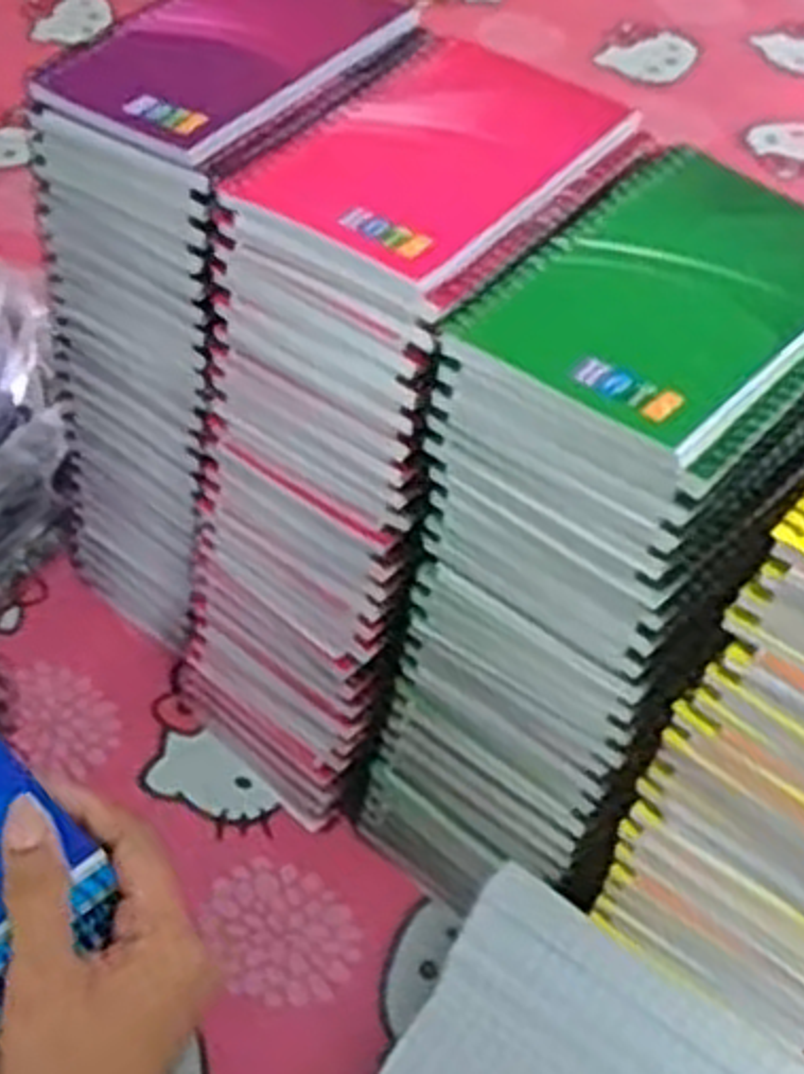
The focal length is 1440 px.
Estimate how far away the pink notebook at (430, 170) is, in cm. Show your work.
Edges: (221, 194), (636, 115)
True span: about 14.3 cm
Span in the image = sqrt((636 - 221)^2 + (194 - 115)^2) = 422 px
Distance from the camera = focal length * true span / span in the image = 1440 * 14.3 / 422 = 48.8 cm
